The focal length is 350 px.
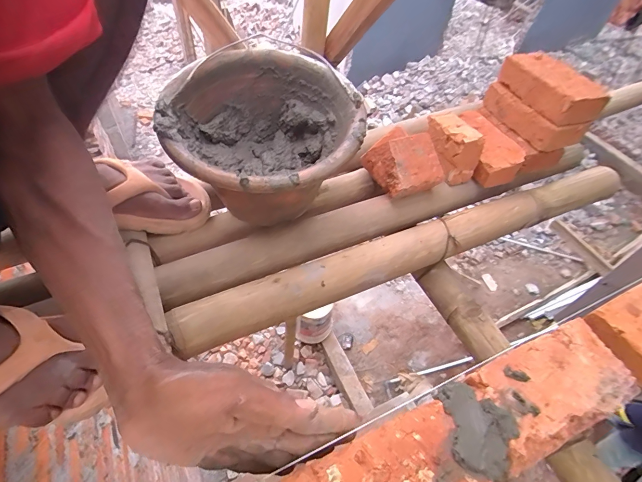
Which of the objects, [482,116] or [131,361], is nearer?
[131,361]

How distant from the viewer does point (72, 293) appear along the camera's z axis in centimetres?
25.9

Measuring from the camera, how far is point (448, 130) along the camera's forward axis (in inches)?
22.16

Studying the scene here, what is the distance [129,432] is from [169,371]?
0.147ft

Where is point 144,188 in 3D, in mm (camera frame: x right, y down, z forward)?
(-246, -74, 487)

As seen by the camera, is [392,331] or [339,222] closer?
[339,222]

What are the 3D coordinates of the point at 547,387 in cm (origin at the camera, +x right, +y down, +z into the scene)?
(20.7, 13.4, 32.7)

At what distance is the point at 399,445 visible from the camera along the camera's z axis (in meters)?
0.284

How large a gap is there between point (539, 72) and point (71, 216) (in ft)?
2.328

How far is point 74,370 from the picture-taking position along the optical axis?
351 mm

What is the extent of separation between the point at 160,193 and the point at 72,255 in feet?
0.804

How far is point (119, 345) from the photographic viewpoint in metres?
0.242

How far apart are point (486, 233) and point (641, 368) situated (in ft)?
0.811

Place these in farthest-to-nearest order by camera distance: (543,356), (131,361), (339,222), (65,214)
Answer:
(339,222) → (543,356) → (65,214) → (131,361)

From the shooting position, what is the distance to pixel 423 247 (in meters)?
0.518

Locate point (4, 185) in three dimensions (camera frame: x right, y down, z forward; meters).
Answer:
(-0.243, -0.043, 0.267)

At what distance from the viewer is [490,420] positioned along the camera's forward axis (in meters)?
0.304

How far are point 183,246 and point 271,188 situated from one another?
0.219 m

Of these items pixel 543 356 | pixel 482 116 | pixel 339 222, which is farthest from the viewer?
pixel 482 116

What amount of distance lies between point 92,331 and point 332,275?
295mm

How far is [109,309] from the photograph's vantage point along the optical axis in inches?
10.00

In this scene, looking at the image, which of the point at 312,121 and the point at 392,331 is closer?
the point at 312,121

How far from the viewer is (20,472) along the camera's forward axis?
1.721 feet
